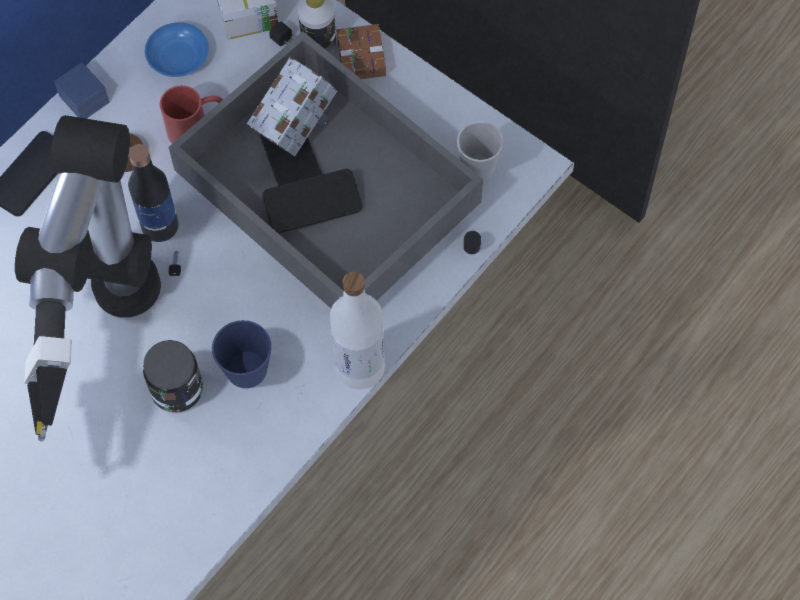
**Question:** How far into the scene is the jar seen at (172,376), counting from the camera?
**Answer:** 254 centimetres or so.

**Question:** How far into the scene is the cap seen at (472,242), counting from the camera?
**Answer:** 272 centimetres or so.

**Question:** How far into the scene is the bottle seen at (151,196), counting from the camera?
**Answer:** 262 centimetres or so.

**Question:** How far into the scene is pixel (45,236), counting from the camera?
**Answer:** 243 centimetres or so.

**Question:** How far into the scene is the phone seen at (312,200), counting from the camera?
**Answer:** 275 centimetres or so.

